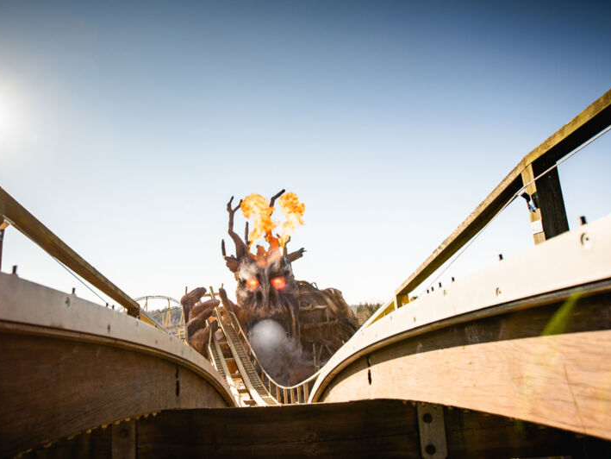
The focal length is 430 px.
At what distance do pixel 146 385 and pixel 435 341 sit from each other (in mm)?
1681

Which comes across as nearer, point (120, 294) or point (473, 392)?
point (473, 392)

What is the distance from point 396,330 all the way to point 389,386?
22.2 inches

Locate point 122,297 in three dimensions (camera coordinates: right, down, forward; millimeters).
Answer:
(-1460, 541, 3309)

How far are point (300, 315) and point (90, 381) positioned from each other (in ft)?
79.4

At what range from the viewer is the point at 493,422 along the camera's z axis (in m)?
3.06

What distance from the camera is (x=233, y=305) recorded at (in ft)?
79.9

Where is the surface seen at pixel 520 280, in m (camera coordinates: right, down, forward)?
(0.72, 0.18, 1.56)

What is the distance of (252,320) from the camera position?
24289mm

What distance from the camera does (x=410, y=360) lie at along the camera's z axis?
2782mm

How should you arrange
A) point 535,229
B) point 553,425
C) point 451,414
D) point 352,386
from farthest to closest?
1. point 352,386
2. point 451,414
3. point 535,229
4. point 553,425

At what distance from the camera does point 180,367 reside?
10.7ft

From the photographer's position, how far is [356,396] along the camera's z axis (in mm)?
3986

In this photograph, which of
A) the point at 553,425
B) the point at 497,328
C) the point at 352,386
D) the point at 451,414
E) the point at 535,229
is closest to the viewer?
the point at 553,425

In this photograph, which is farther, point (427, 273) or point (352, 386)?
point (352, 386)

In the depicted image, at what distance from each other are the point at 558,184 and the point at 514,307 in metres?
0.98

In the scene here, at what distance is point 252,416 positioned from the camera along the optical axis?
3119 millimetres

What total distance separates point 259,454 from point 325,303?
24415mm

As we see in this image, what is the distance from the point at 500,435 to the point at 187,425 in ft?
7.02

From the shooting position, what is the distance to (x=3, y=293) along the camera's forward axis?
1129mm

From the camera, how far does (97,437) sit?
2756 mm

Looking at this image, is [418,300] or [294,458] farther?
[294,458]

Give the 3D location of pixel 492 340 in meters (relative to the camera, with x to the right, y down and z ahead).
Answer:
(0.77, 0.46, 1.90)
